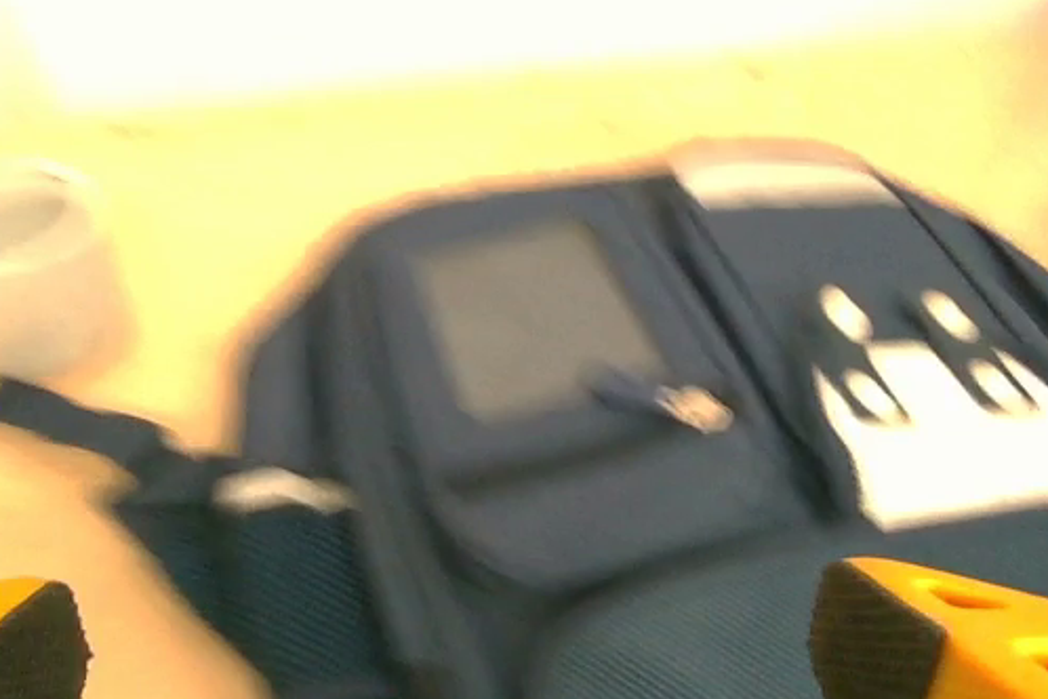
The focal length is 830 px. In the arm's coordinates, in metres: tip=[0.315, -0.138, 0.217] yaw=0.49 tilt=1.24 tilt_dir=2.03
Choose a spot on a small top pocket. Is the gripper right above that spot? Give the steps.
Small top pocket: pixel (535, 321)
Going straight down, the gripper lands: below the picture
Error right in the picture: about 0.046 m
Error up in the picture: about 0.184 m
Picture right, in the arm's axes = (cos(yaw), sin(yaw)) = (cos(0.49), sin(0.49)) = (0.882, 0.471)
Picture up, in the arm's axes = (-sin(yaw), cos(yaw)) = (-0.471, 0.882)
Move = error right * picture right + error up * picture up = 0.046 * (0.882, 0.471) + 0.184 * (-0.471, 0.882) = (-0.046, 0.184) m
Goal = tip + move = (0.315, -0.138) + (-0.046, 0.184) = (0.269, 0.046) m
Length of the move = sqrt((-0.046)^2 + 0.184^2) = 0.190 m
Lined up (within 0.02 m)? 0.190 >= 0.02, so no
